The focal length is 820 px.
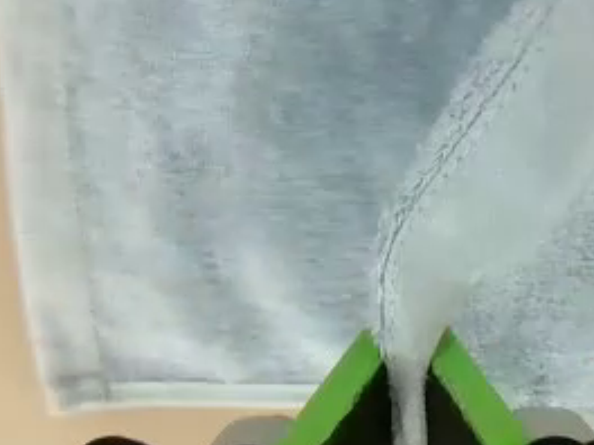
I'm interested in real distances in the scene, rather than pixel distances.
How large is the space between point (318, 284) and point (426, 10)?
77 millimetres

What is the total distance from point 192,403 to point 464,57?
0.411 ft

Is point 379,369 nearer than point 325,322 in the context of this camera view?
Yes

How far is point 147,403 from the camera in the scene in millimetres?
237

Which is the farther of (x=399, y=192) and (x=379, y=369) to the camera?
(x=399, y=192)

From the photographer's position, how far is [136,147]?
8.12 inches

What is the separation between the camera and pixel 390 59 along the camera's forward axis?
0.193m

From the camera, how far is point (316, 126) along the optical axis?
20.1cm

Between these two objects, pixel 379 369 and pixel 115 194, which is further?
pixel 115 194

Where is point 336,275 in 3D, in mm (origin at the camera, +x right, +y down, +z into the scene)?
(10, 14, 216)

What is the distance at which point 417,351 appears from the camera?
14.1cm

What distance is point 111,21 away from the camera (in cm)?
19.4

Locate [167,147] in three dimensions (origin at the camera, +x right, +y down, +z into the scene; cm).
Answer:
(-3.3, -1.9, 20.6)

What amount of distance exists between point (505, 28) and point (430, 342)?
0.276 ft

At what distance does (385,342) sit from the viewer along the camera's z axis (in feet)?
0.466

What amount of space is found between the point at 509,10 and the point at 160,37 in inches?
3.36

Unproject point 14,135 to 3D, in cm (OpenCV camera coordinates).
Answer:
(-7.5, -2.2, 20.7)

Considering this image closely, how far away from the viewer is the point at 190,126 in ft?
0.667

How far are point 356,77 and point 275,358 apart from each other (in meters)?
0.082

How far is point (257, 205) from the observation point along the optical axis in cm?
21.0

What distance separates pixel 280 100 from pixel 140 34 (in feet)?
0.125
